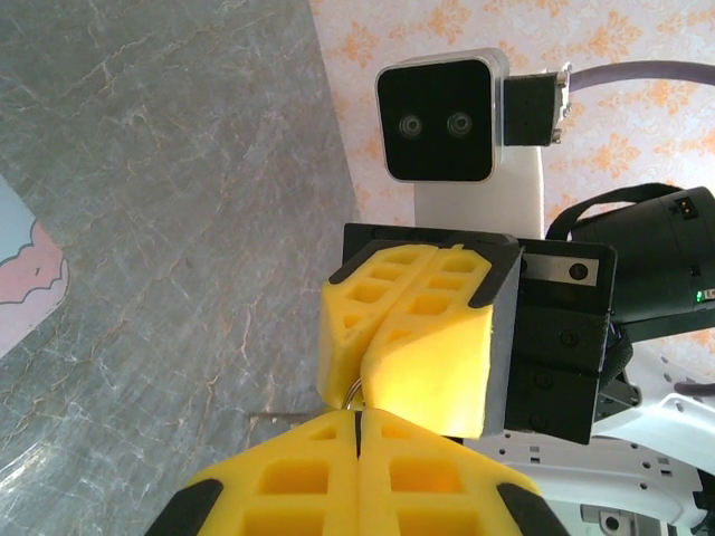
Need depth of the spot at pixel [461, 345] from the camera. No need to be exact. Estimated at 4 in.
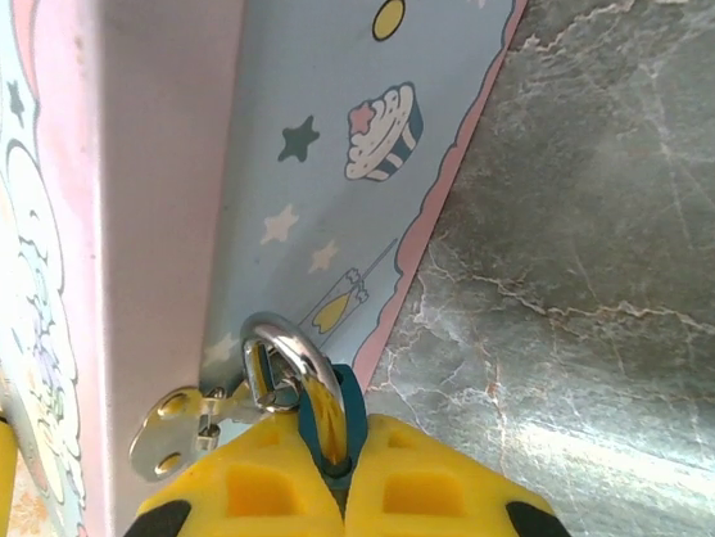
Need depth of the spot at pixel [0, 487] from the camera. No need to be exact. Estimated at 6 in.
